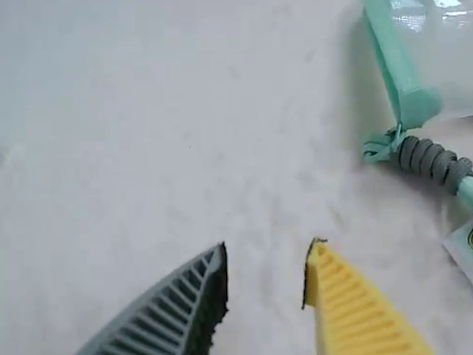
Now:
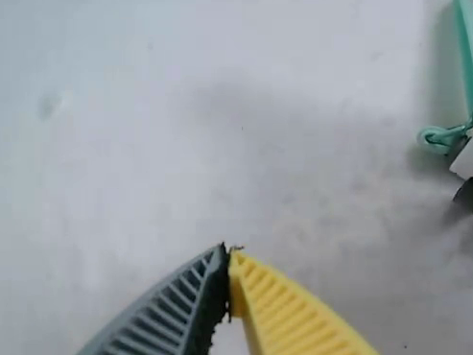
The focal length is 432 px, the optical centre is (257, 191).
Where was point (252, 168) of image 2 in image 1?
[209, 187]
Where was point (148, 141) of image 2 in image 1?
[105, 176]
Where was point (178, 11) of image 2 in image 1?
[121, 44]
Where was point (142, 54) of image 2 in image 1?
[90, 91]
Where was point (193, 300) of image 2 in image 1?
on the gripper
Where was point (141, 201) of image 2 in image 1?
[104, 238]
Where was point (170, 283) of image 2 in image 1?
on the gripper
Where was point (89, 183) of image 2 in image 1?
[52, 228]
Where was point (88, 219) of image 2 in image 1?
[54, 263]
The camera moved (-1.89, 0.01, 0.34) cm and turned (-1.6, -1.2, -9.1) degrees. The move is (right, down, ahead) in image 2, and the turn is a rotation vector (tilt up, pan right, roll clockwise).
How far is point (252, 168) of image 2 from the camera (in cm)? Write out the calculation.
Match in image 1: (209, 187)
Lens distortion: small
With the camera's turn undone = (209, 187) rotated by (1.6, 1.2, 9.1) degrees = (220, 168)
Disparity in x = 220 − 252 = -32 px
Pixels from centre = 220 − 257 = -37 px
Depth = (focal length × move right − pixels from centre × move ahead) ÷ disparity = (432 × (-1.89) − (-37) × 0.34) ÷ (-32) = (-816.48 − (-12.58)) ÷ (-32) = -803.9 ÷ (-32) = 25.1 cm
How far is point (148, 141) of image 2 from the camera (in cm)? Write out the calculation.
Match in image 1: (105, 176)
Lens distortion: small
With the camera's turn undone = (105, 176) rotated by (1.6, 1.2, 9.1) degrees = (120, 141)
Disparity in x = 120 − 148 = -28 px
Pixels from centre = 120 − 257 = -137 px
Depth = (focal length × move right − pixels from centre × move ahead) ÷ disparity = (432 × (-1.89) − (-137) × 0.34) ÷ (-28) = (-816.48 − (-46.58)) ÷ (-28) = -769.9 ÷ (-28) = 27.5 cm
